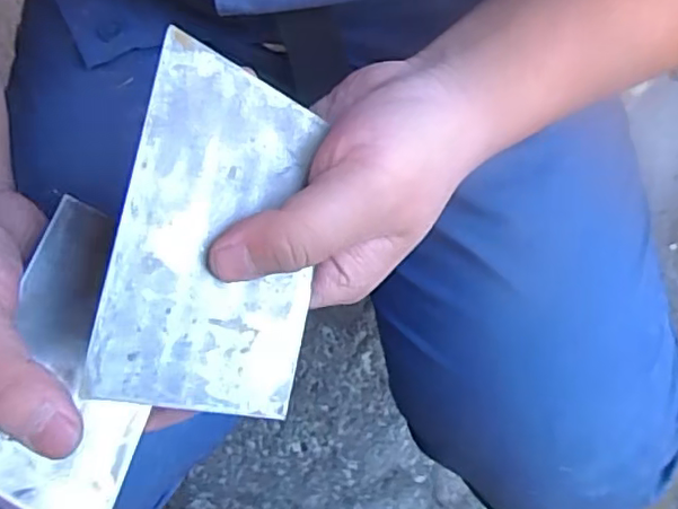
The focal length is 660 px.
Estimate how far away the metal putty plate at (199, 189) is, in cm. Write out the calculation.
Edge pixels: (234, 62), (157, 407)
True span ≈ 12.9 cm
Span in pixels = √((234 − 157)² + (407 − 62)²) = 353 px
Depth = focal length × true span / span in pixels = 660 × 12.9 / 353 = 24.1 cm
